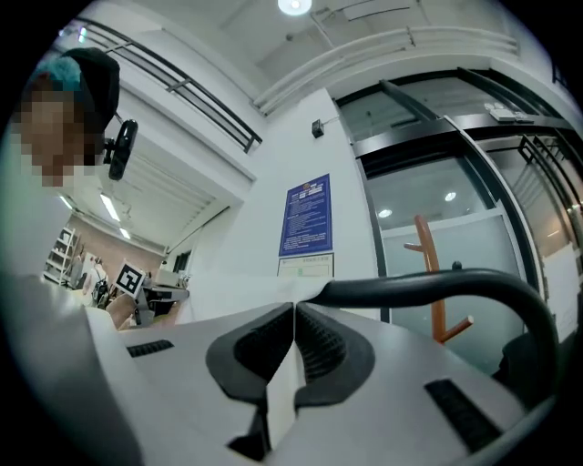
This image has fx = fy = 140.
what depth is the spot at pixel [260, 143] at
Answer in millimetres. Approx. 1994mm
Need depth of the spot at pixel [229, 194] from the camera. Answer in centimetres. Approx. 127cm
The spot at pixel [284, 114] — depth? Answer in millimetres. Approx. 2098mm
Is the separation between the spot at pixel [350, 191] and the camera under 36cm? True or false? False
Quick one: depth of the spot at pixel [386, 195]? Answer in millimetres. Approx. 908mm
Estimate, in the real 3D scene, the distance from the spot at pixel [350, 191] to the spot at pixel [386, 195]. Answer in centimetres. Approx. 53cm
